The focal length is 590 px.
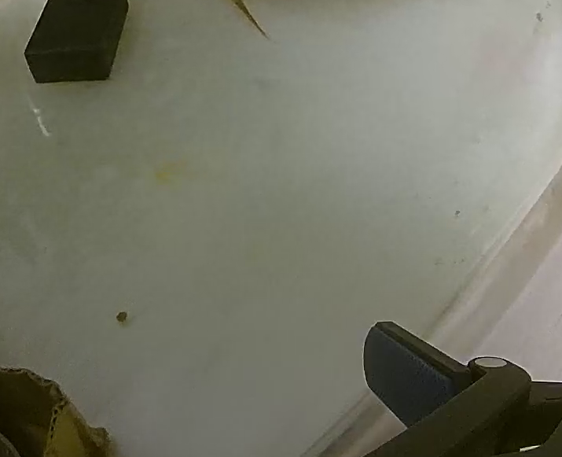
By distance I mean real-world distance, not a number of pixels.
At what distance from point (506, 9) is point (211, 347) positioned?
326 millimetres

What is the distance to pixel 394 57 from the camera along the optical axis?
0.37m

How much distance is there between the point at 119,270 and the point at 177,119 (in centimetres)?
10.4

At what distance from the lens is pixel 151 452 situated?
240 millimetres

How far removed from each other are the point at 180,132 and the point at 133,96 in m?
0.05

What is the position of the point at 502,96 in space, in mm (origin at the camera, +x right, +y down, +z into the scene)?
(145, -81, 353)

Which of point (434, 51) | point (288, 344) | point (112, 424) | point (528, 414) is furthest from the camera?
point (434, 51)

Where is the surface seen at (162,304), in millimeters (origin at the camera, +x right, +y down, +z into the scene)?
(-56, 37, 279)

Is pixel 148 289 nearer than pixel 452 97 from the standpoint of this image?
Yes

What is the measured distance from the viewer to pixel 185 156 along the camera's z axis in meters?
0.33

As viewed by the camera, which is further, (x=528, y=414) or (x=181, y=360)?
(x=181, y=360)

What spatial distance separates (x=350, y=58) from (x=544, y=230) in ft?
0.54

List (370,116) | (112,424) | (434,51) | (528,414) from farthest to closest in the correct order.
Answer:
(434,51)
(370,116)
(112,424)
(528,414)

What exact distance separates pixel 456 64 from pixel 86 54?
0.791 ft

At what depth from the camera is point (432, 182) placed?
0.32 meters

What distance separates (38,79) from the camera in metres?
0.36

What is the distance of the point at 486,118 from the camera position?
0.34 meters

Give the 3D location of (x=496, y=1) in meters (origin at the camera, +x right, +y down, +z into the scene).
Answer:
(0.171, -0.167, 0.406)

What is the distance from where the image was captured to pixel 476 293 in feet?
0.94

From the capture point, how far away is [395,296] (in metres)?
0.28

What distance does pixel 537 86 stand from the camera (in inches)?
14.14

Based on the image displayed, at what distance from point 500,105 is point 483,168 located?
55mm

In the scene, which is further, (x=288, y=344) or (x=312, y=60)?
(x=312, y=60)
